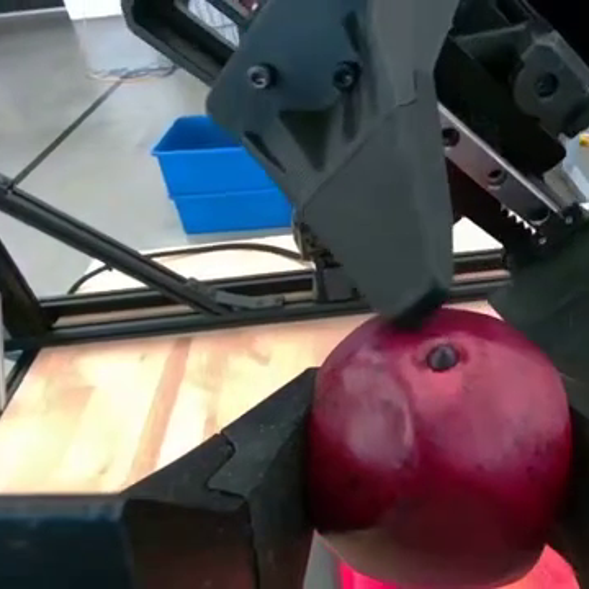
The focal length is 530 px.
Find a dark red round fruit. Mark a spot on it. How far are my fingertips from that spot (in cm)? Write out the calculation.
Where the fingertips would meet: at (422, 386), depth: about 10.9 cm
Dark red round fruit: at (440, 449), depth: about 6.7 cm
Forward = object depth - fingertip depth = 6.7 - 10.9 = -4.2 cm
Right of the fingertips: about -0.2 cm
Down from the fingertips: about 0.1 cm
Distance = sqrt(forward^2 + right^2 + down^2) = sqrt((-4.2)^2 + (-0.2)^2 + 0.1^2) = 4.2 cm
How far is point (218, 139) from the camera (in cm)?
238.0
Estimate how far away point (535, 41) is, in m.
0.14
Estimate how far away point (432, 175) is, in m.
0.09
